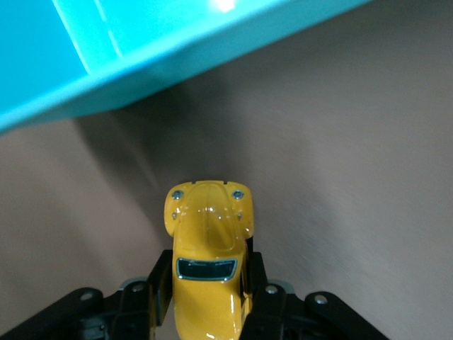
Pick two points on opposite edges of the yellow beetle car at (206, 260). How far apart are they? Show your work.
Real span ~ 3.8 cm
Edges: (173, 260), (247, 260)
Span in the image = 247 - 173 = 74 px
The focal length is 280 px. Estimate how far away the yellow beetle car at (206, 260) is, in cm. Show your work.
Depth = focal length * real span / span in the image = 280 * 3.8 / 74 = 14.4 cm
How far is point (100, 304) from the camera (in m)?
0.110
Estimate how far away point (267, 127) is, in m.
0.168
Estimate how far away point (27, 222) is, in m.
0.189
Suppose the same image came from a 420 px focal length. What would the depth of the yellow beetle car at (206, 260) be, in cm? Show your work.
Depth = focal length * real span / span in the image = 420 * 3.8 / 74 = 21.6 cm
